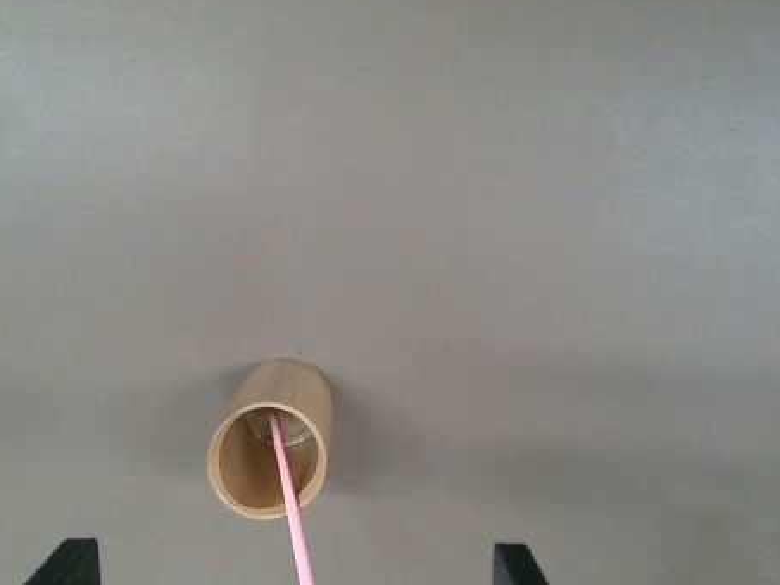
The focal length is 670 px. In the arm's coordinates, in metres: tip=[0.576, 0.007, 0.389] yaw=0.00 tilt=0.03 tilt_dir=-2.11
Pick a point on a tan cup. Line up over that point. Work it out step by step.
Tan cup: pixel (287, 387)
Spot straight below the gripper: (336, 319)
Gap right in the image: about -0.034 m
Gap up in the image: about -0.036 m
Image right, in the arm's axes = (cos(yaw), sin(yaw)) = (cos(0.00), sin(0.00)) = (1.000, 0.000)
Image up, in the arm's axes = (-sin(yaw), cos(yaw)) = (0.000, 1.000)
Move = gap right * image right + gap up * image up = -0.034 * (1.000, 0.000) + (-0.036) * (0.000, 1.000) = (-0.034, -0.036) m
Goal = tip + move = (0.576, 0.007) + (-0.034, -0.036) = (0.542, -0.029) m
Distance to move = sqrt((-0.034)^2 + (-0.036)^2) = 0.050 m
Lined up already (within 0.02 m)? 0.050 >= 0.02, so no
